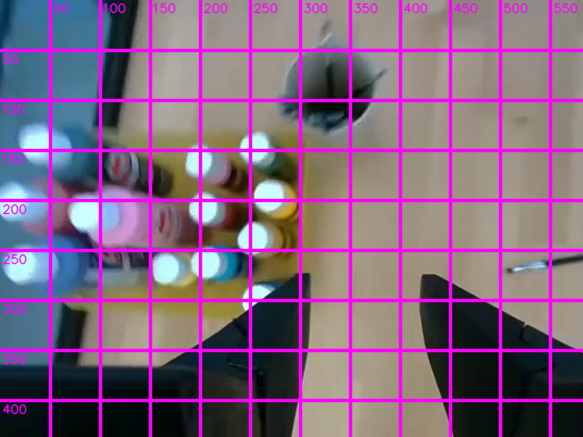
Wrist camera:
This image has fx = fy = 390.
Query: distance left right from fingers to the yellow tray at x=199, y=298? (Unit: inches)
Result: Left by 6.2 inches
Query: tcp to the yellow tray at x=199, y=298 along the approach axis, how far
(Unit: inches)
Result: 11.5 inches
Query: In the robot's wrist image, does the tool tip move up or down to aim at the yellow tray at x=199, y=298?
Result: Down
